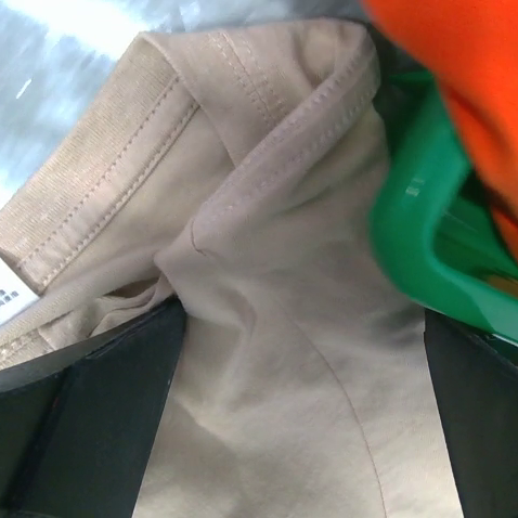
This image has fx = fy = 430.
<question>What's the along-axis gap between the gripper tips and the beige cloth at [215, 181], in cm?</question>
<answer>1.8 cm</answer>
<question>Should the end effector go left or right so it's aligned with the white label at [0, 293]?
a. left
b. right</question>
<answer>a</answer>
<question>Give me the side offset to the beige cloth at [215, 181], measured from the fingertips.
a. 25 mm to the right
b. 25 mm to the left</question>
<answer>b</answer>
